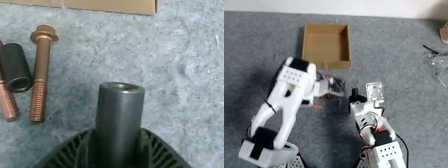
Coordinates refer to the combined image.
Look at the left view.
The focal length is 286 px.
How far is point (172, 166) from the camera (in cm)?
10.0
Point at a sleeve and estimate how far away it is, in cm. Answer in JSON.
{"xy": [119, 121], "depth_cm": 11.8}
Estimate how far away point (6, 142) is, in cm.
19.3
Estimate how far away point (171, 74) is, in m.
0.20
